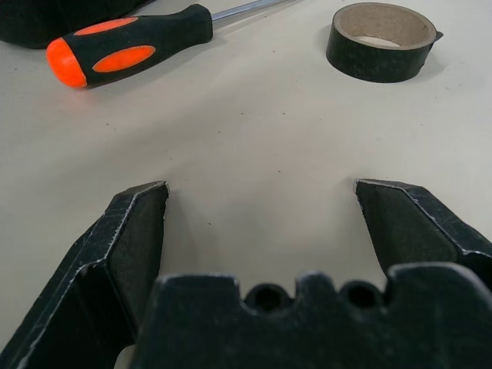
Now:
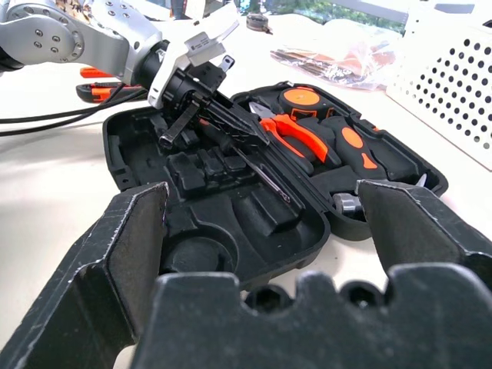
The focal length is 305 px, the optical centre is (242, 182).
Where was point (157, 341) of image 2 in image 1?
on the gripper
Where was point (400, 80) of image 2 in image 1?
out of view
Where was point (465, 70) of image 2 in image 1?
out of view
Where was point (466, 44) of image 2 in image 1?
out of view
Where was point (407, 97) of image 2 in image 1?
out of view
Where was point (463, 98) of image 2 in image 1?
out of view
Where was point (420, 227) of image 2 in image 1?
on the gripper
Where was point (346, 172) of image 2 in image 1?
out of view
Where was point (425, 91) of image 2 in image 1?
out of view
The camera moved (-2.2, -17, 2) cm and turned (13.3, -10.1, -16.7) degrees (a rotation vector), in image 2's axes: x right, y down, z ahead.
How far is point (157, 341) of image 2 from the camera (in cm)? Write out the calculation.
In image 1: it moves with the camera, so can't triangulate
Estimated depth ≈ 4.0 cm
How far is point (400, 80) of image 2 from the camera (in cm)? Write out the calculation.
In image 1: out of view, so can't triangulate
Estimated depth ≈ 45.7 cm
